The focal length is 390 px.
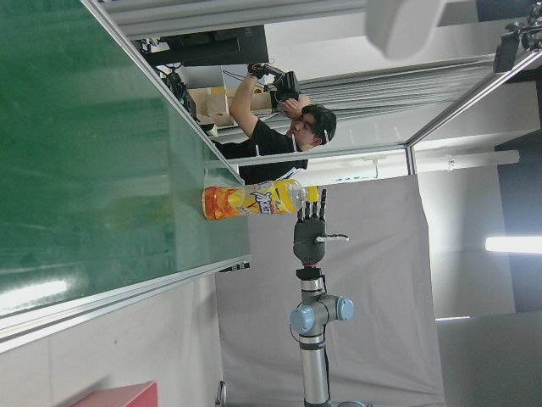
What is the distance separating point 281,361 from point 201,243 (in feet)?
3.752

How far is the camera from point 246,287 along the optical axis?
1.690 m

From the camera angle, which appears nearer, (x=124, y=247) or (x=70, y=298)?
(x=70, y=298)

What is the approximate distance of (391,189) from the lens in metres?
1.696

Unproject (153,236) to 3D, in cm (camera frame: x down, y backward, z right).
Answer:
(3.9, -45.5, -13.8)

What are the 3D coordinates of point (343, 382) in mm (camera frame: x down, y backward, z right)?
(749, -1628, 297)

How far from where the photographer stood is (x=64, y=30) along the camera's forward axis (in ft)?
0.996

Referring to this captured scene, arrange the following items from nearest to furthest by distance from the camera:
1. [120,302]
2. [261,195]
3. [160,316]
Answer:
[120,302], [261,195], [160,316]

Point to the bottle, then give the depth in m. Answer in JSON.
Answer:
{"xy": [254, 200], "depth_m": 0.754}

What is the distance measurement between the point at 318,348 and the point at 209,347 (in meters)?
0.494

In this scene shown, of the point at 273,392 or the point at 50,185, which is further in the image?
the point at 273,392

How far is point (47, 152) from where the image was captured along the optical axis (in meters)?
0.265

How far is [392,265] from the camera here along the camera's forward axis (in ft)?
5.487

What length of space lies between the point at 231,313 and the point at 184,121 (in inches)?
47.20

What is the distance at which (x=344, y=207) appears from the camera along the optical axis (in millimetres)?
1699

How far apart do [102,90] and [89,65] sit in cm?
2.7

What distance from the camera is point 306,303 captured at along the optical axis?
4.129 feet

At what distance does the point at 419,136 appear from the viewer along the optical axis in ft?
5.168
